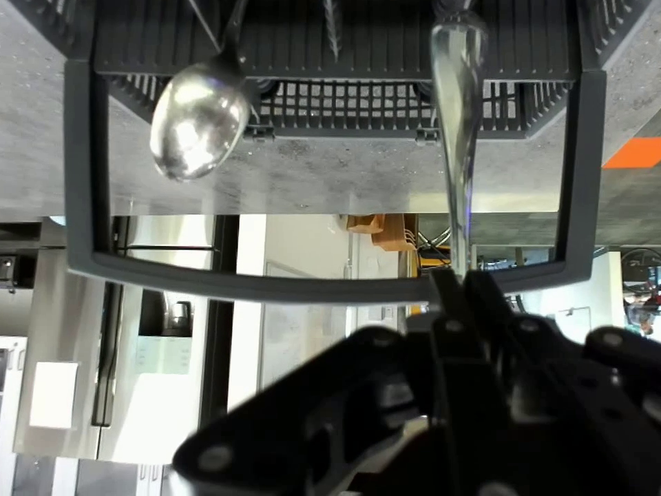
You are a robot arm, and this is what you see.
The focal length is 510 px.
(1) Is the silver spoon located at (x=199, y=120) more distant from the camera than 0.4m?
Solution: No
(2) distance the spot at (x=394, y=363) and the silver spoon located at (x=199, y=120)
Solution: 0.15m
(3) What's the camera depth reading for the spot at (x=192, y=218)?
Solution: 2.70m
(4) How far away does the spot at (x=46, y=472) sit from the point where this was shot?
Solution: 3.09m
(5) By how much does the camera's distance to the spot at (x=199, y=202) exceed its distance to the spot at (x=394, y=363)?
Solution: 0.96m
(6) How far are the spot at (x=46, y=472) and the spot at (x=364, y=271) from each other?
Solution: 2.83m
